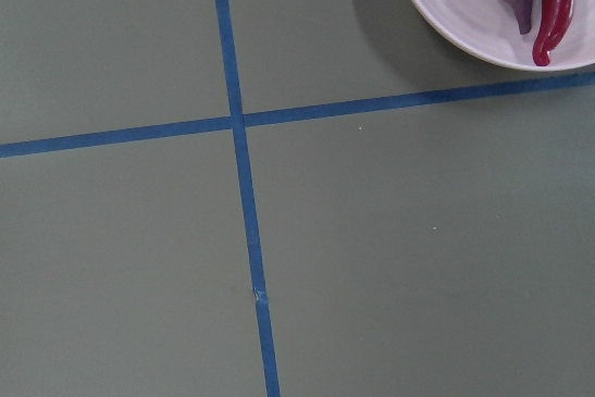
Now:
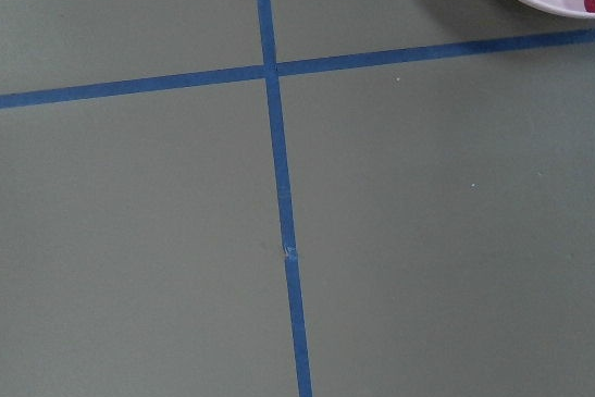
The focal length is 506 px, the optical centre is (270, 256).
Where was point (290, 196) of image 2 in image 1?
[260, 242]
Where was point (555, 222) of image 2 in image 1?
[513, 262]
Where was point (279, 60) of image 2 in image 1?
[245, 111]
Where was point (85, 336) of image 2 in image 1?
[59, 384]
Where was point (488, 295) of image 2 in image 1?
[452, 333]
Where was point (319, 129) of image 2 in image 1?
[285, 177]
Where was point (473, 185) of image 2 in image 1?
[435, 228]
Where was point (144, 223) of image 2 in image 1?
[116, 271]
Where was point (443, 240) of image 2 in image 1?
[407, 282]
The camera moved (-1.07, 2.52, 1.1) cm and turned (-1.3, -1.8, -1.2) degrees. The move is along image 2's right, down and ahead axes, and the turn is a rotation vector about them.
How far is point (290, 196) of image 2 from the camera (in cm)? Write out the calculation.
In image 1: (260, 242)
Lens distortion: small
With the camera's turn undone = (260, 242) rotated by (1.3, 1.8, 1.2) degrees = (276, 230)
Disparity in y = 230 − 196 = 34 px
Pixels from centre = 230 − 256 = -26 px
Depth = (focal length × move down − pixels from centre × move ahead) ÷ disparity = (506 × 2.52 − (-26) × 1.1) ÷ 34 = (1275.12 − (-28.6)) ÷ 34 = 1303.72 ÷ 34 = 38.3 cm
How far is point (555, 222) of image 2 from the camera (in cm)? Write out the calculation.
In image 1: (513, 262)
Lens distortion: small
With the camera's turn undone = (513, 262) rotated by (1.3, 1.8, 1.2) degrees = (533, 256)
Disparity in y = 256 − 222 = 34 px
Pixels from centre = 256 − 256 = 0 px
Depth = (focal length × move down − pixels from centre × move ahead) ÷ disparity = (506 × 2.52 − 0 × 1.1) ÷ 34 = (1275.12 − 0) ÷ 34 = 1275.12 ÷ 34 = 37.5 cm
